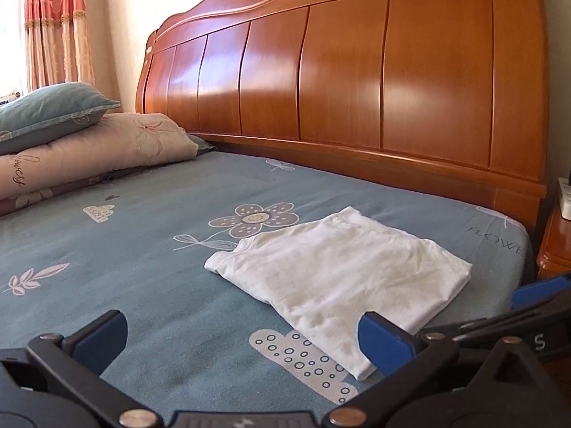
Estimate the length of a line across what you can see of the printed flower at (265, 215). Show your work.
Real size ≈ 14.7 cm
Edges: (219, 227), (293, 208)
Apparent size = sqrt((293 - 219)^2 + (227 - 208)^2) = 76 px
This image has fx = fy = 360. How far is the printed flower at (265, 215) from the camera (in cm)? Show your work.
Distance from the camera = focal length * real size / apparent size = 360 * 14.7 / 76 = 69.6 cm
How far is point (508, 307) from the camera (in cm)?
34.4
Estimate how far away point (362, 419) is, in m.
0.06
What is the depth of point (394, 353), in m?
0.10
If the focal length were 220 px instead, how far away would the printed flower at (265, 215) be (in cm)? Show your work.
Distance from the camera = focal length * real size / apparent size = 220 * 14.7 / 76 = 42.6 cm
